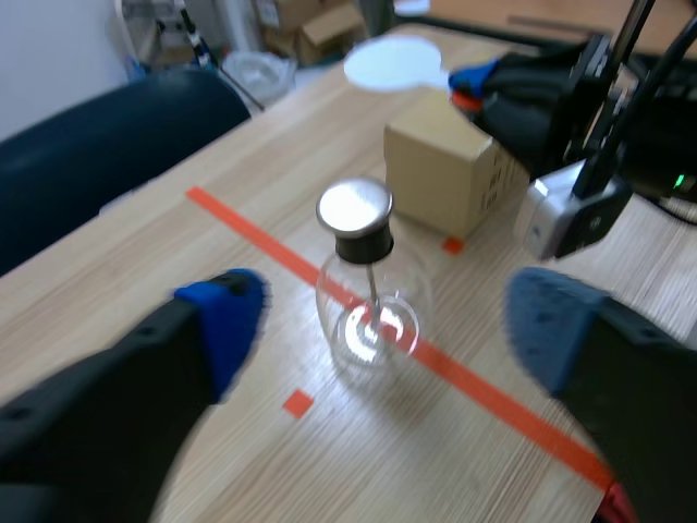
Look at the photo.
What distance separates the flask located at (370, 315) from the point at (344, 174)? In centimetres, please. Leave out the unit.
26

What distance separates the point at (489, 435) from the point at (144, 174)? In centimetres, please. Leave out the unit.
57

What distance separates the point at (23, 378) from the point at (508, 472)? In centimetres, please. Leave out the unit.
43

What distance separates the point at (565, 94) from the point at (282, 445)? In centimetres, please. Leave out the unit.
30

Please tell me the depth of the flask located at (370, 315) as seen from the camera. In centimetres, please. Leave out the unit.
31

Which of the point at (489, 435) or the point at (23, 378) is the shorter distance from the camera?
point at (489, 435)

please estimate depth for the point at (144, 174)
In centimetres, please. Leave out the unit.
62

